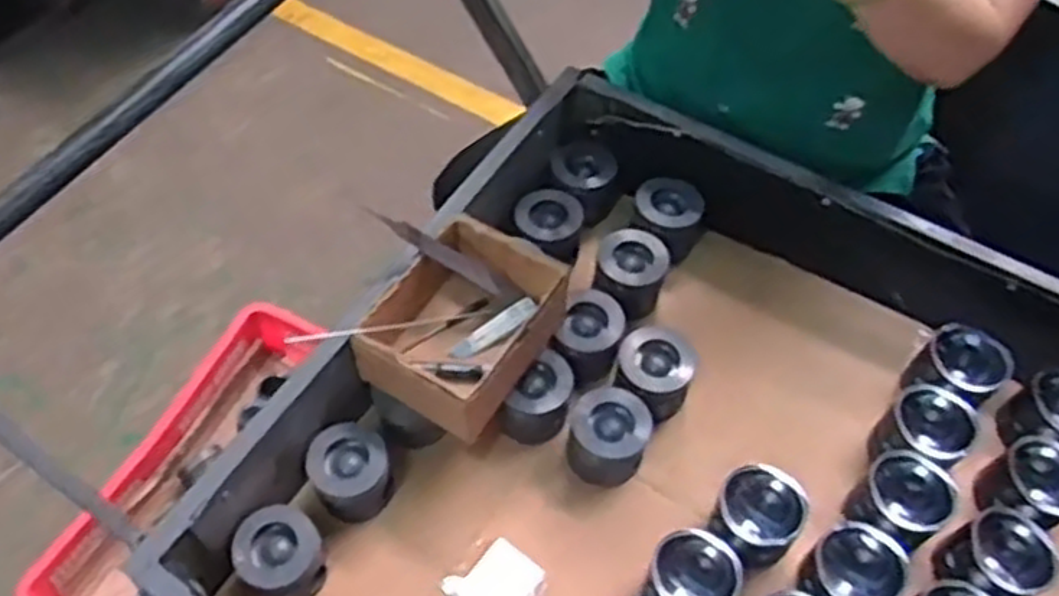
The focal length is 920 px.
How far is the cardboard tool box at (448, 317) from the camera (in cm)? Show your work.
Opposite edges: (520, 241), (405, 407)
Real span ≈ 21.7 cm
Apparent span = √((520 − 405)² + (407 − 241)²) = 202 px
Depth = focal length × real span ÷ apparent span = 920 × 21.7 ÷ 202 = 98.8 cm
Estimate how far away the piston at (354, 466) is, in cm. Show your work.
Opposite edges: (349, 422), (349, 523)
Real span ≈ 11.0 cm
Apparent span = 523 − 422 = 101 px
Depth = focal length × real span ÷ apparent span = 920 × 11.0 ÷ 101 = 100.2 cm
